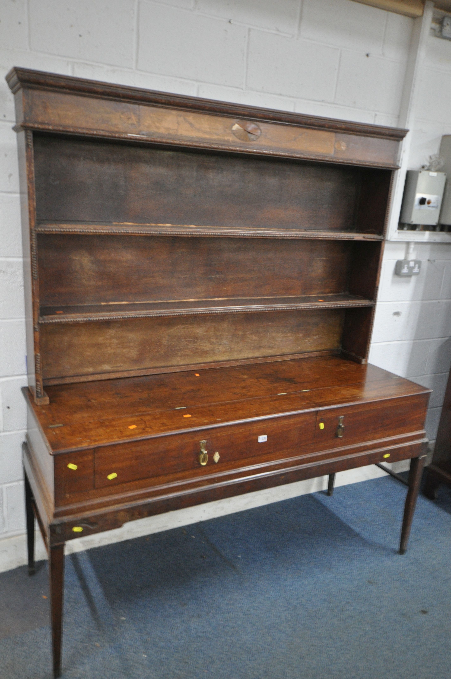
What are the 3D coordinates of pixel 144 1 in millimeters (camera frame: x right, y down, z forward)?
(-299, -1250, 1893)

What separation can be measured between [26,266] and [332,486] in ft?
6.51

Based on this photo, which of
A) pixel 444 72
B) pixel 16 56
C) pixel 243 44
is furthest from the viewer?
pixel 444 72

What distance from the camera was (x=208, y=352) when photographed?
229cm

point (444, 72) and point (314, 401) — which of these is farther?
point (444, 72)

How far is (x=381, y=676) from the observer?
1783mm

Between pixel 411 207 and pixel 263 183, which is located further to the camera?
pixel 411 207

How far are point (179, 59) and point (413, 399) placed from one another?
168 cm

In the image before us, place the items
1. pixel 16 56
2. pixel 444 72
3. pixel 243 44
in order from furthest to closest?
pixel 444 72
pixel 243 44
pixel 16 56

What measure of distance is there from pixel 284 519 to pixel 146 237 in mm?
1598

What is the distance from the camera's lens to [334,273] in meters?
2.49

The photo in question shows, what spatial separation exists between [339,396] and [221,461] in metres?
0.57

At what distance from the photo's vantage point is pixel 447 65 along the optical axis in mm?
2611

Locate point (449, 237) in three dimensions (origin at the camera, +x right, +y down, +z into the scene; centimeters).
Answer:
(124, -57, 285)

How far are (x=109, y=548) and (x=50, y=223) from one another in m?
1.48

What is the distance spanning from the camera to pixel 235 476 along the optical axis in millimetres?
1849

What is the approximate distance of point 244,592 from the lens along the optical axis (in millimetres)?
2139

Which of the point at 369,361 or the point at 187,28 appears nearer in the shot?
the point at 187,28

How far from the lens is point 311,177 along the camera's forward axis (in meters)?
2.29

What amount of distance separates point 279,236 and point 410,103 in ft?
3.64

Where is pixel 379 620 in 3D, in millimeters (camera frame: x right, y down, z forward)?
(613, 1118, 2035)

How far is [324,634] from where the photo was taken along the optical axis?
6.40ft

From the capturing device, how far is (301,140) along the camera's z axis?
1999 millimetres
